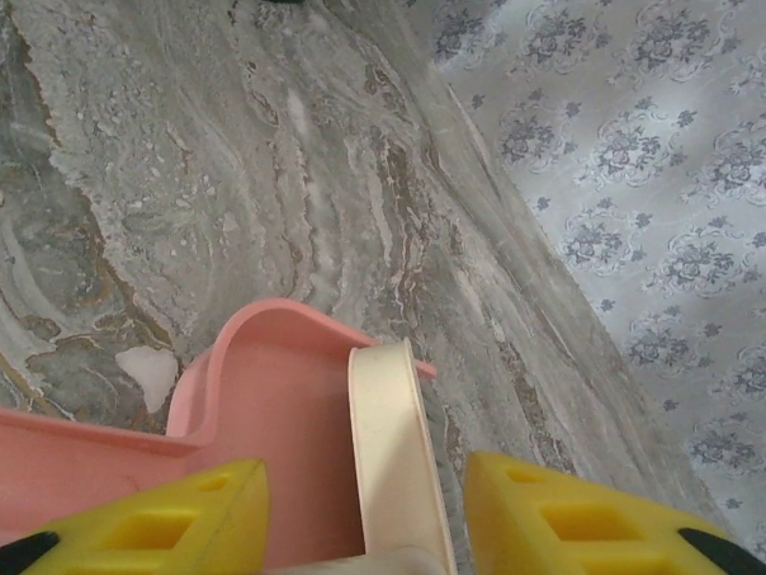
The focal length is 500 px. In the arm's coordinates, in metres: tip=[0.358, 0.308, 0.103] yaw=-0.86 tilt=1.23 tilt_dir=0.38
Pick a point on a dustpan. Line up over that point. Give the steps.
Dustpan: at (265, 397)
Going straight down, the gripper lands at: (177, 547)
Offset right in the picture ≈ 0.022 m
Offset up in the picture ≈ 0.053 m
Picture right, in the arm's axes = (cos(yaw), sin(yaw)) = (cos(-0.86), sin(-0.86)) = (0.652, -0.758)
Picture up, in the arm's axes = (-sin(yaw), cos(yaw)) = (0.758, 0.652)
Move = offset right × picture right + offset up × picture up = 0.022 × (0.652, -0.758) + 0.053 × (0.758, 0.652) = (0.055, 0.018) m
Target = tip + move = (0.358, 0.308) + (0.055, 0.018) = (0.413, 0.326) m
Length of the move = √(0.055² + 0.018²) = 0.058 m
Lined up to begin with (within 0.02 m)? 0.058 ≥ 0.02, so no
